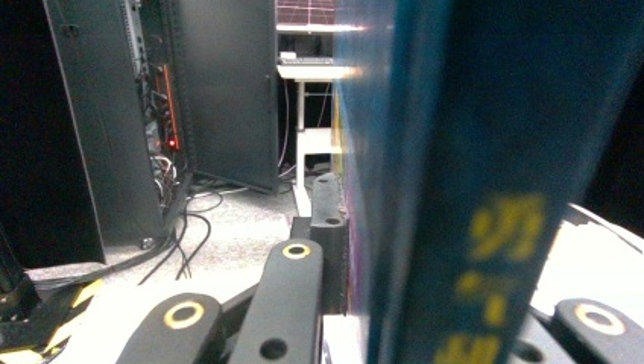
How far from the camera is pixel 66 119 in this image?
95.8cm

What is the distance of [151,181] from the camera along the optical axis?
53.16 inches

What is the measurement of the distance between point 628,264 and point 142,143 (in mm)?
1416

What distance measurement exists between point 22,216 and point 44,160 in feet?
0.724

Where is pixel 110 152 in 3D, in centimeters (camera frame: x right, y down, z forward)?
(-79.9, -11.2, 123.5)

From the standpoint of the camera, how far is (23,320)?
41.74 inches

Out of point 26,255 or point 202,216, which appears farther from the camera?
point 202,216

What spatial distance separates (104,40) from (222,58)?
522 millimetres

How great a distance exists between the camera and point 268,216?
1.748 m

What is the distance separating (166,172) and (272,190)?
1.725 feet

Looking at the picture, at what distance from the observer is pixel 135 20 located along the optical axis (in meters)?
1.526

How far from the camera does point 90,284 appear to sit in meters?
1.228

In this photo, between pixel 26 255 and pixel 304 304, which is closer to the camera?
pixel 304 304

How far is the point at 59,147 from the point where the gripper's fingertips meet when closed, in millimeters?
1195

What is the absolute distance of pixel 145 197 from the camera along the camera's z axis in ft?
4.483

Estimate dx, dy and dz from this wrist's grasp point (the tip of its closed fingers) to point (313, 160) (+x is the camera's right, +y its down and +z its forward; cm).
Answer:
(-6.4, -15.6, 213.1)

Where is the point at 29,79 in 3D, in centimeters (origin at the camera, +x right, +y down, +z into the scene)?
(-80.6, -28.3, 90.2)

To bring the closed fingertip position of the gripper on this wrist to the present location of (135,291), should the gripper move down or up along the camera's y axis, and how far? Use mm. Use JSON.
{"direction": "down", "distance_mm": 125}

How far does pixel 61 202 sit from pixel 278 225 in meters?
0.890

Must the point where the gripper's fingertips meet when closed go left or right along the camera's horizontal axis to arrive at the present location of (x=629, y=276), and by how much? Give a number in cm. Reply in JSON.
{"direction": "right", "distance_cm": 38.1}

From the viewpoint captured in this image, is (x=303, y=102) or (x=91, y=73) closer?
(x=91, y=73)

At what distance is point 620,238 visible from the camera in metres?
0.511

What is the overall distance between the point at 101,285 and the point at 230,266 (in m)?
0.479

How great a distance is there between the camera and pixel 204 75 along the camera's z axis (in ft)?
5.321

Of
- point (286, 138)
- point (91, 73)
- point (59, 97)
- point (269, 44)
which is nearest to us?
point (59, 97)

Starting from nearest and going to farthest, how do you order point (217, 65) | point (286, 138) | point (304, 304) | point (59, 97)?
point (304, 304)
point (59, 97)
point (217, 65)
point (286, 138)

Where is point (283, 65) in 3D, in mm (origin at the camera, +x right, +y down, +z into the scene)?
(-168, -510, 1443)
